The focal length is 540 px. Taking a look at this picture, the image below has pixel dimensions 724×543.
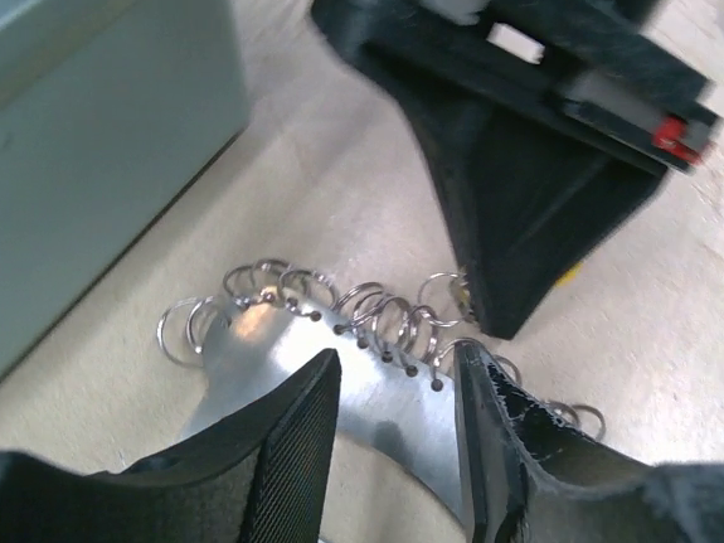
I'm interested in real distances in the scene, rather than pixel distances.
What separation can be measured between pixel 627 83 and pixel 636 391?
0.392ft

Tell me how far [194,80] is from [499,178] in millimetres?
119

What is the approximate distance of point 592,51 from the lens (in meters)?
0.11

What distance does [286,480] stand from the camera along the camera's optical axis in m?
0.09

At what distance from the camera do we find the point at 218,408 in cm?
19.5

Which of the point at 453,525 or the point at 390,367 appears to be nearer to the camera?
the point at 453,525

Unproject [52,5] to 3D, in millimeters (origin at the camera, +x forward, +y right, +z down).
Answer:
(134, -71, -62)

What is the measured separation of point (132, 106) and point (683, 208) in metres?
0.22

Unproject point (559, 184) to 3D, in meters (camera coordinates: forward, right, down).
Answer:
(0.146, 0.056, -0.024)

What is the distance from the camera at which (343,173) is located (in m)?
0.24

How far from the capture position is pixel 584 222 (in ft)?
0.52

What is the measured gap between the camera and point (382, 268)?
0.711 feet

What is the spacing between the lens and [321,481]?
0.383 feet

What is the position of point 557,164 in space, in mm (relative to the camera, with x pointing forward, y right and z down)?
(145, 54, -30)

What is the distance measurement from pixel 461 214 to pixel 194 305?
4.52 inches

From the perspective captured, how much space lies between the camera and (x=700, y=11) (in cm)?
27.9

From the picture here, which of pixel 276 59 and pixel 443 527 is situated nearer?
pixel 443 527

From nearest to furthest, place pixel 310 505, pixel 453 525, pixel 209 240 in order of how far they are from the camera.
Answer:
pixel 310 505 < pixel 453 525 < pixel 209 240

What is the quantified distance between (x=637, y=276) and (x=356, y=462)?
13.1 centimetres

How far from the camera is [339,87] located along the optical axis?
0.26m

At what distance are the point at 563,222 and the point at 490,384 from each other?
7.1cm

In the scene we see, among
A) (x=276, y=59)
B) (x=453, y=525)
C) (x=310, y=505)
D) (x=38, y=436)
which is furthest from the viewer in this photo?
(x=276, y=59)
